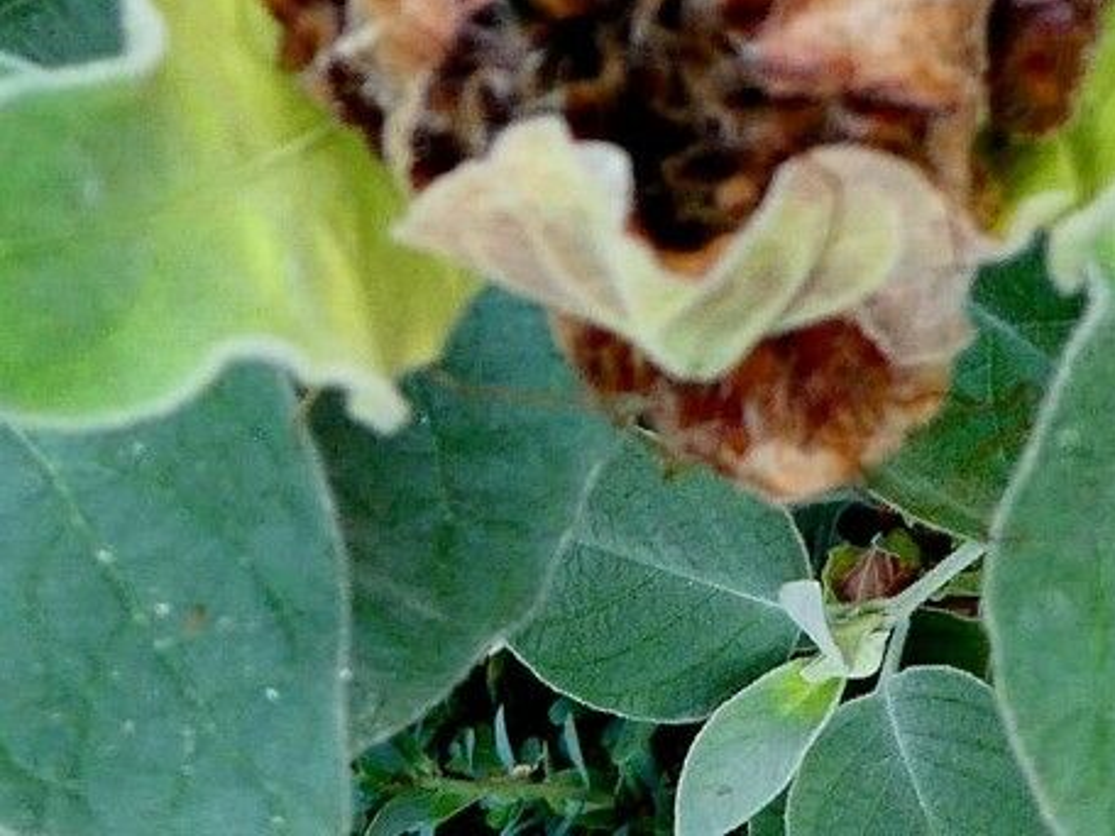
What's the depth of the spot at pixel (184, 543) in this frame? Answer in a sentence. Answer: The distance between the camera and the spot at pixel (184, 543) comes out to 25.8 centimeters.
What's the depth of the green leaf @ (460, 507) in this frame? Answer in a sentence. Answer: The distance between the camera and the green leaf @ (460, 507) comes out to 26.6 centimeters.
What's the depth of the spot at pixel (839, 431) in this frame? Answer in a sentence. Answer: The distance between the camera and the spot at pixel (839, 431) comes out to 21.3 centimeters.
